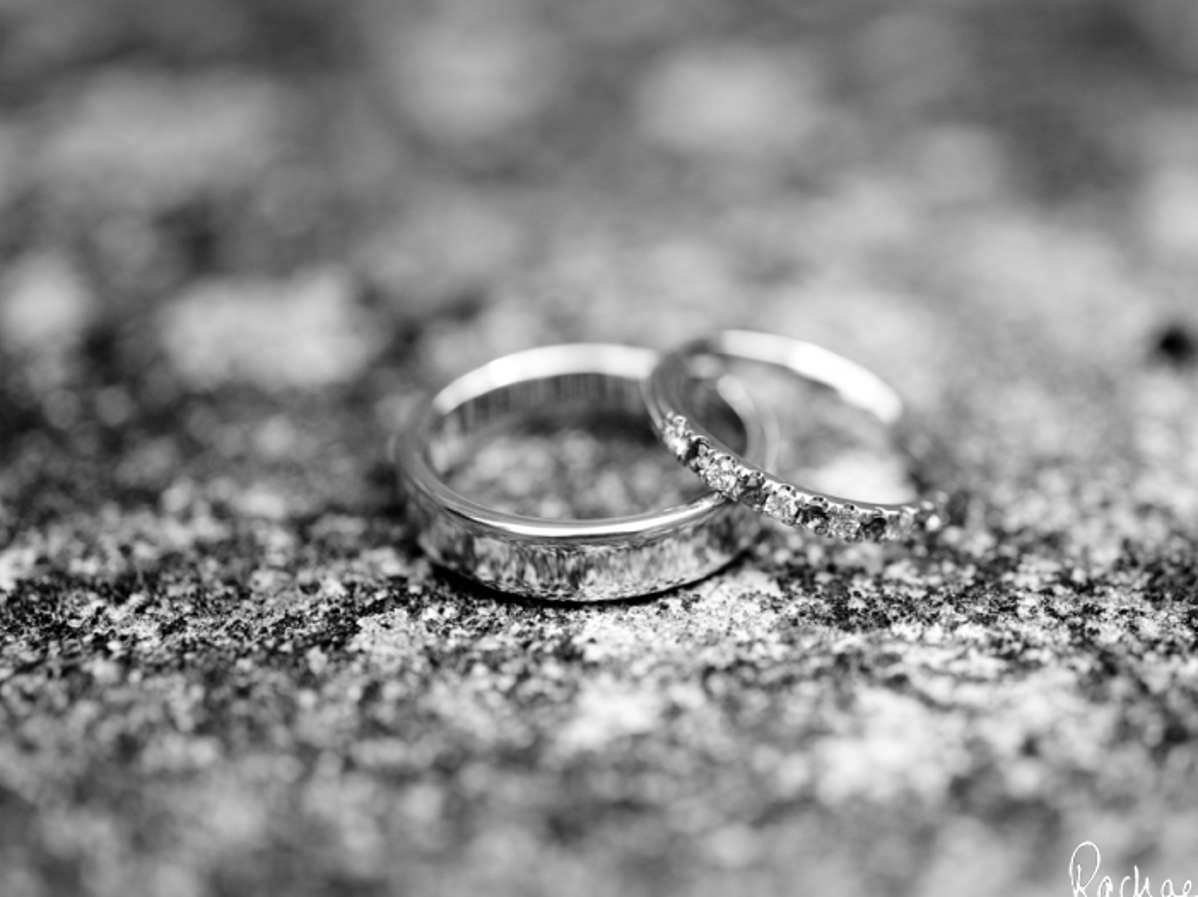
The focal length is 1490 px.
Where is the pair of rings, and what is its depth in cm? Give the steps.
Position in the image: (682, 429)
Endpoints: (405, 486), (918, 439)
Apparent span = sqrt((918 - 405)^2 + (486 - 439)^2) = 515 px
Physical span ≈ 3.1 cm
Distance from the camera = focal length * physical span / apparent span = 1490 * 3.1 / 515 = 9.0 cm
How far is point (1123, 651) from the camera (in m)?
0.083
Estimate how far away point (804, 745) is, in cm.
7.8
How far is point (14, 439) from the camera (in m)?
0.099
